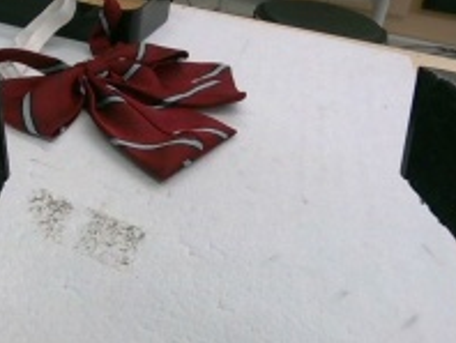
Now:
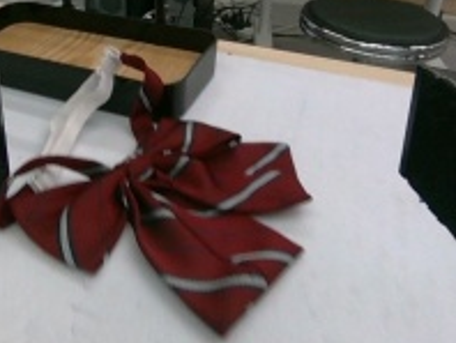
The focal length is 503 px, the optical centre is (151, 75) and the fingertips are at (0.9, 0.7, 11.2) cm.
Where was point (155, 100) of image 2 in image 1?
[113, 22]
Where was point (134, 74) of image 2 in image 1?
[95, 1]
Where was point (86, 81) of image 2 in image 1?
[50, 4]
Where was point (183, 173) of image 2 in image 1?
[135, 76]
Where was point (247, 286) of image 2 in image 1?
[185, 144]
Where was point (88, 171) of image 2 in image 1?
[49, 69]
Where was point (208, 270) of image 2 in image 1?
[153, 138]
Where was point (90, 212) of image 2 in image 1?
[51, 96]
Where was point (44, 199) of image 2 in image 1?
[9, 85]
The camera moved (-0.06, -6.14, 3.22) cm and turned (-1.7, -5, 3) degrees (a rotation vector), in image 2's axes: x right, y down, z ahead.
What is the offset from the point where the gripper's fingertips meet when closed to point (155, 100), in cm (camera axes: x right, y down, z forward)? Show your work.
In image 1: (113, 22)
Lens distortion: small
Corrected for the turn = (113, 22) rotated by (1.7, 5, -3) degrees = (154, 8)
Parallax in y = 8 - 100 = -92 px
Pixels from centre = 8 - 75 = -67 px
Depth = (focal length * move down - pixels from centre * move ahead) / parallax = (503 * (-6.14) - (-67) * 3.22) / (-92) = (-3088.42 - (-215.74)) / (-92) = -2872.68 / (-92) = 31.2 cm
Right of the camera = (x - centre x) * depth / focal length = (155 - 151) * 31.2 / 503 = 0.2 cm
Down from the camera = (y - centre y) * depth / focal length = (100 - 75) * 31.2 / 503 = 1.6 cm
Offset = (right, down, depth) - fingertips = (0.2, 1.6, 31.2) - (0.9, 0.7, 11.2) = (-0.7, 0.9, 20.0) cm
Would the fingertips close on that exact spot? no
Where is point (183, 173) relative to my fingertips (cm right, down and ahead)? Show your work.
In image 1: (135, 76)
Lens distortion: small
Corrected for the turn = (135, 76) rotated by (1.7, 5, -3) degrees = (179, 61)
Parallax in y = 61 - 173 = -112 px
Pixels from centre = 61 - 75 = -14 px
Depth = (focal length * move down - pixels from centre * move ahead) / parallax = (503 * (-6.14) - (-14) * 3.22) / (-112) = (-3088.42 - (-45.08)) / (-112) = -3043.34 / (-112) = 27.2 cm
Right of the camera = (x - centre x) * depth / focal length = (183 - 151) * 27.2 / 503 = 1.7 cm
Down from the camera = (y - centre y) * depth / focal length = (173 - 75) * 27.2 / 503 = 5.3 cm
Offset = (right, down, depth) - fingertips = (1.7, 5.3, 27.2) - (0.9, 0.7, 11.2) = (0.8, 4.6, 16.0) cm
Would the fingertips close on that exact spot? no
